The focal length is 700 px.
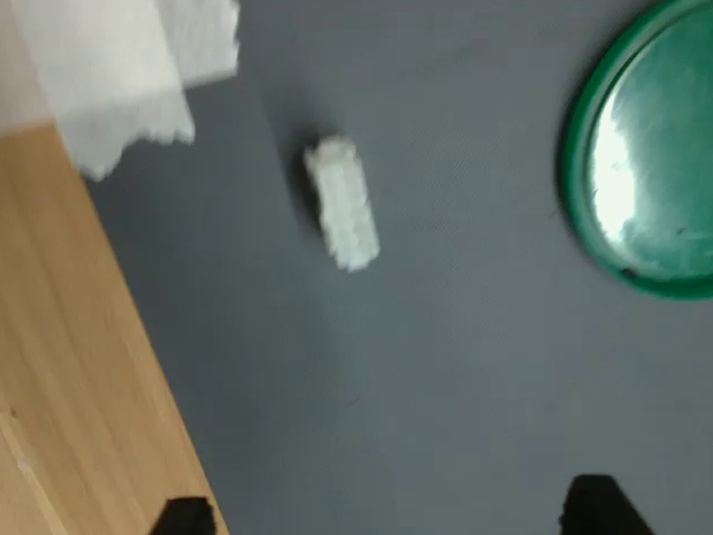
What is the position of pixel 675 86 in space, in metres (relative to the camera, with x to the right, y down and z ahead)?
(0.085, -0.048, 0.187)

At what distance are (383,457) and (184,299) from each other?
80 millimetres

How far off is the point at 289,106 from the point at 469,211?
5.7 cm

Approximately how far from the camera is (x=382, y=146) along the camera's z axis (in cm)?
18.2

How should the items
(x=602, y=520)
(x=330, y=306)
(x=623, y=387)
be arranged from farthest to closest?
(x=623, y=387) → (x=330, y=306) → (x=602, y=520)

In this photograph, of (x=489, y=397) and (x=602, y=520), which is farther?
(x=489, y=397)

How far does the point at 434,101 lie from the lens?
180 millimetres

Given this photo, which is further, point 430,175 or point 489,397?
point 489,397

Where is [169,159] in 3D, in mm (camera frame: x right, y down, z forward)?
(-46, -27, 174)

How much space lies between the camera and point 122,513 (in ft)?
0.686

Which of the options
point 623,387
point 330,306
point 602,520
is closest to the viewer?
point 602,520

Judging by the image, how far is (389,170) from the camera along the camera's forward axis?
18.5 centimetres

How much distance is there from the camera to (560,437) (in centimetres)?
22.8

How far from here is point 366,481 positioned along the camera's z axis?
0.221 meters

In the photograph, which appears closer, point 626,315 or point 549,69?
point 549,69

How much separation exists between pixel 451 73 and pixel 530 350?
8.8cm

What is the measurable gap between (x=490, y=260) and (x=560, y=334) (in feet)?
0.116

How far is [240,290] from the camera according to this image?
0.190m

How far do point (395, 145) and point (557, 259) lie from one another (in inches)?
2.38

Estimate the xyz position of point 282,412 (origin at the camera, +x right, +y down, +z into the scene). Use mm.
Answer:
(-22, 43, 207)

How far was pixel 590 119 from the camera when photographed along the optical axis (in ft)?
0.610

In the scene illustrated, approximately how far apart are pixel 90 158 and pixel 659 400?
0.188m

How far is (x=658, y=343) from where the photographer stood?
0.726 ft
